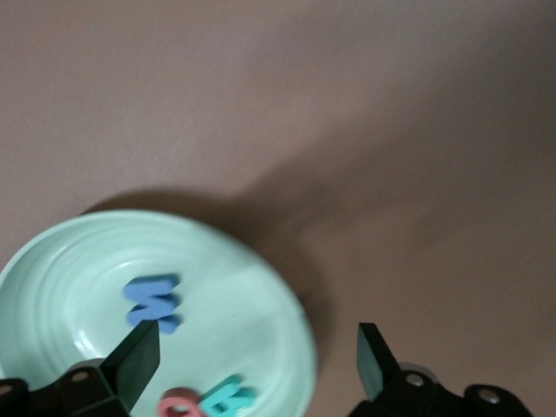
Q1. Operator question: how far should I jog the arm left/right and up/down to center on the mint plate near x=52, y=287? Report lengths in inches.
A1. 5.4 in to the left / 0.4 in up.

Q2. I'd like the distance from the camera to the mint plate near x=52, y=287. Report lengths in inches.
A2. Approx. 8.5 in.

